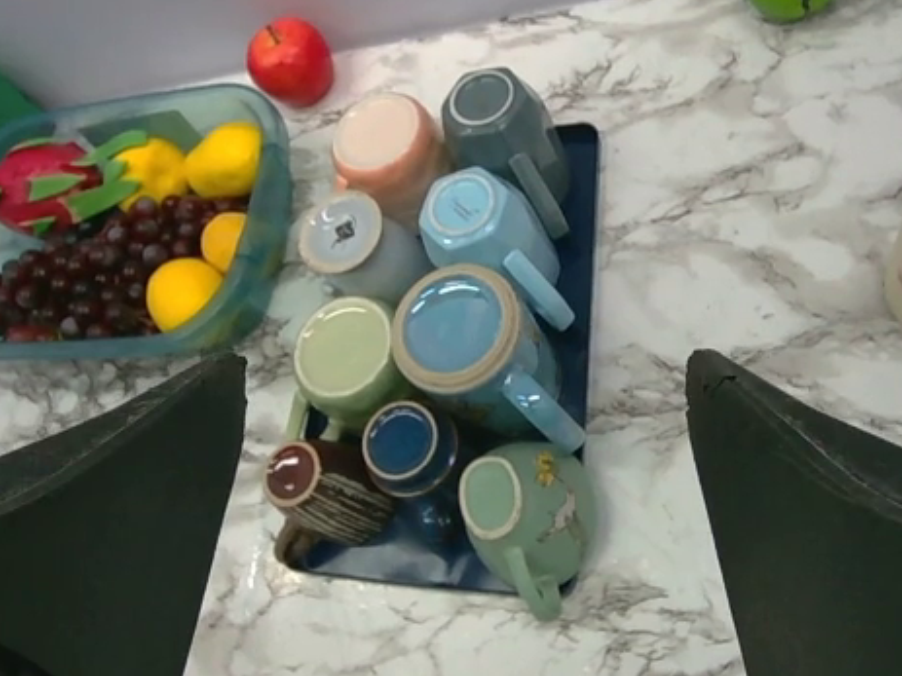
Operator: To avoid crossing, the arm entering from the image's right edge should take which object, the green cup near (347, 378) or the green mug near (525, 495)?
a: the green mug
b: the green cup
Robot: a
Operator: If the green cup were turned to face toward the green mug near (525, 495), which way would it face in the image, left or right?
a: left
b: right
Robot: b
